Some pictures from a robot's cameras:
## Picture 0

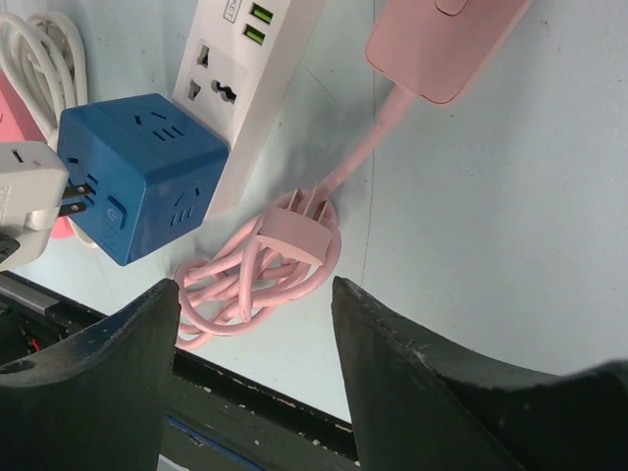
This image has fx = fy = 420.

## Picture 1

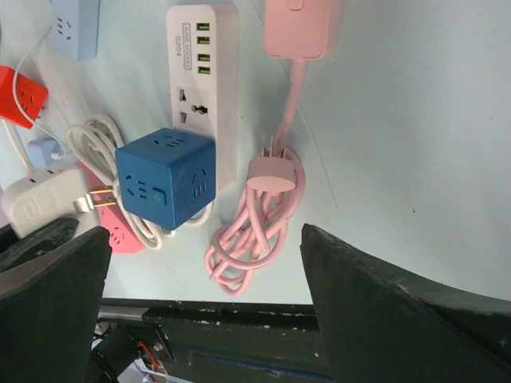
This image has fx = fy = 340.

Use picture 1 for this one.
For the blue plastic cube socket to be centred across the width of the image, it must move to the right.
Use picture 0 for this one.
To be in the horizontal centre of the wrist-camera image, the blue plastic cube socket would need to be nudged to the right.
